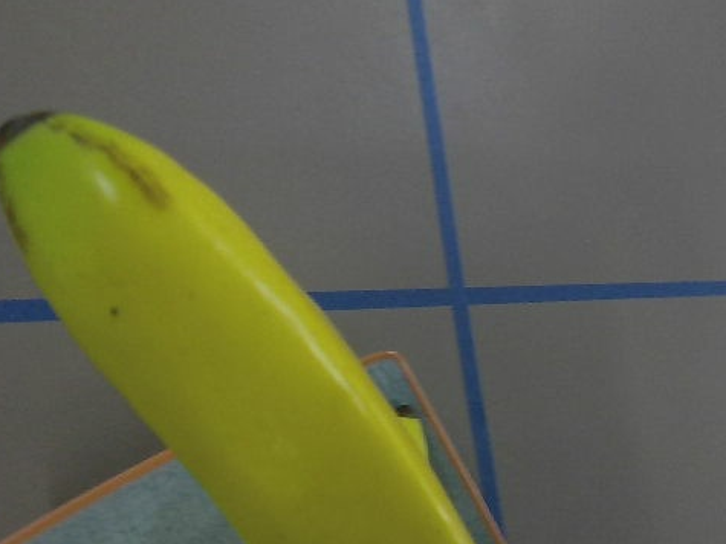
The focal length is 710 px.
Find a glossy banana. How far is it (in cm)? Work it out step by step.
Location: (222, 353)
Opposite edges: (195, 475), (357, 360)
Size in pixels = √((357 − 195)² + (475 − 360)²) = 199 px
Actual size ≈ 3.3 cm
Depth = focal length × actual size ÷ size in pixels = 710 × 3.3 ÷ 199 = 11.8 cm
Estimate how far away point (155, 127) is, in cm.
36.1
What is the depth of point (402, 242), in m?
0.411
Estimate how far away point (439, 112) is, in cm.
43.6
